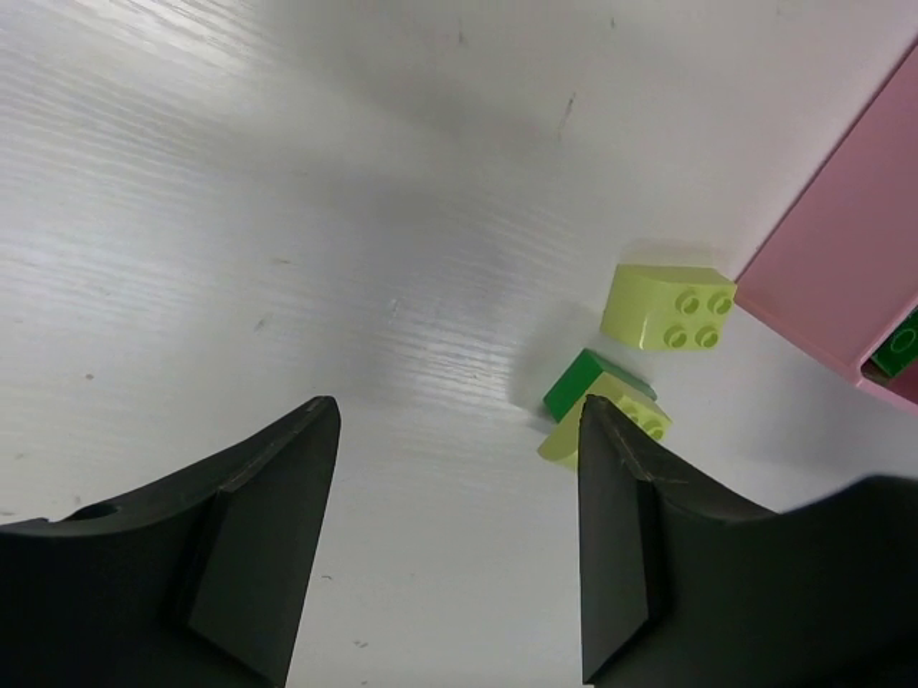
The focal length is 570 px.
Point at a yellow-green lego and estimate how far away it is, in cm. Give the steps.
Pixel: (661, 308)
Edges: (606, 305), (731, 310)
Size in the image = √((731 - 606)² + (310 - 305)²) = 125 px
Physical size ≈ 5.1 cm
Depth = focal length · physical size / size in the image = 570 · 5.1 / 125 = 23.3 cm
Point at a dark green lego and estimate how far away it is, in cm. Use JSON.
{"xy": [588, 366], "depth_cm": 24.7}
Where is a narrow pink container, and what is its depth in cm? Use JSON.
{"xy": [829, 280], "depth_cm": 21.5}
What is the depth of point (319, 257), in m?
0.203
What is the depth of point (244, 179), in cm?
18.4
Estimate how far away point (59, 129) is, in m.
0.164
